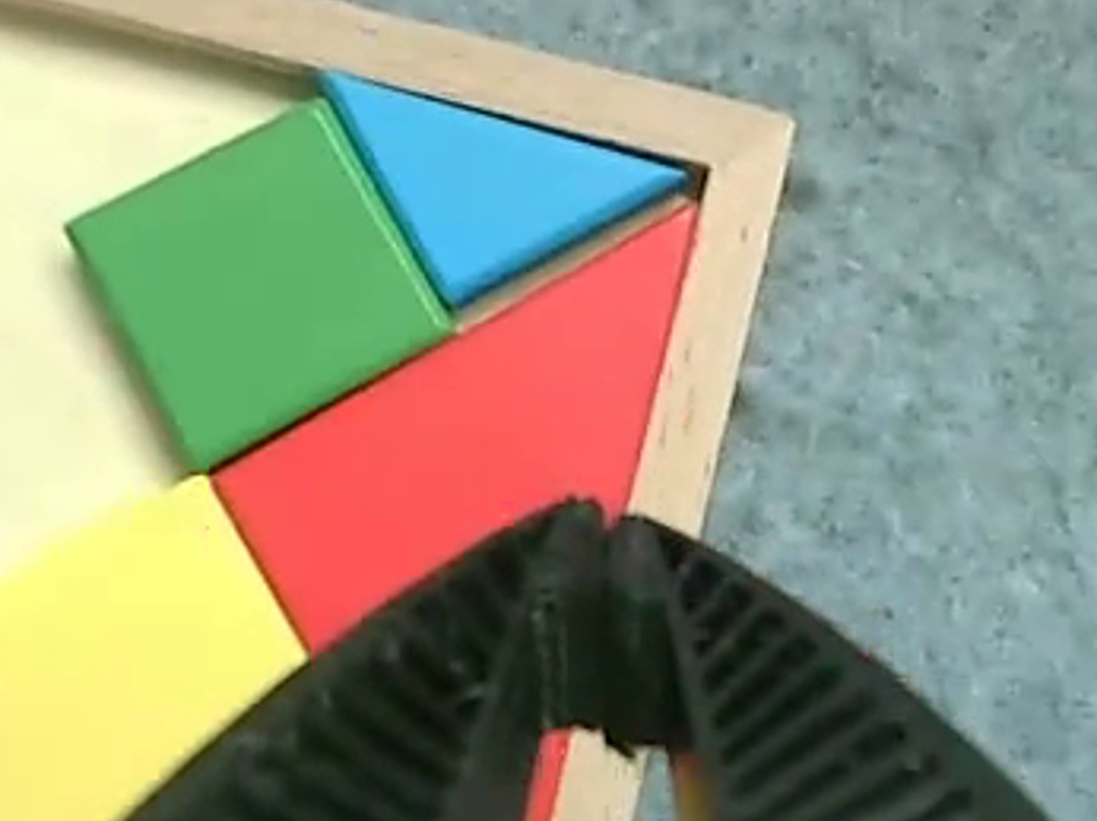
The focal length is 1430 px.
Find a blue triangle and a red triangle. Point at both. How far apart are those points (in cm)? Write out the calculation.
Blue triangle: at (483, 179), depth ~ 17.8 cm
Red triangle: at (483, 432), depth ~ 17.3 cm
Difference in the image plane ~ 3.1 cm
Depth difference = 17.8 - 17.3 = 0.5 cm
Distance = sqrt(difference in the image plane**2 + depth difference**2) = sqrt(3.1**2 + 0.5**2) = 3.1 cm
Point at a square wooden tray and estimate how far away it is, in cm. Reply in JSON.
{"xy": [752, 191], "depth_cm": 18.1}
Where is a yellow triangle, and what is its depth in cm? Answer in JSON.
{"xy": [4, 695], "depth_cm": 16.4}
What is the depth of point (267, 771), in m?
0.09
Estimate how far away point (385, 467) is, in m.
0.17
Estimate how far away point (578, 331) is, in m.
0.18
